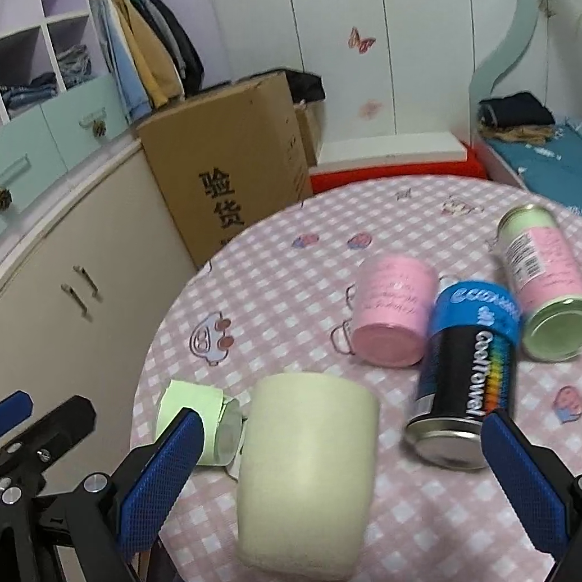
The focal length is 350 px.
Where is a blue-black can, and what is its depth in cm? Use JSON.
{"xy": [463, 376], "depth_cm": 18.0}
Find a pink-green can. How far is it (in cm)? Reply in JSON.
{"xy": [545, 286], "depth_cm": 21.7}
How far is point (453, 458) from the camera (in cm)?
18.8
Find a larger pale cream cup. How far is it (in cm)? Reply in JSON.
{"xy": [303, 474], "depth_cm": 15.3}
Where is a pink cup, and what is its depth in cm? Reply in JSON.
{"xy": [390, 309], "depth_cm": 23.8}
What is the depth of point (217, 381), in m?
0.287
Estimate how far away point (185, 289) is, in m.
0.390
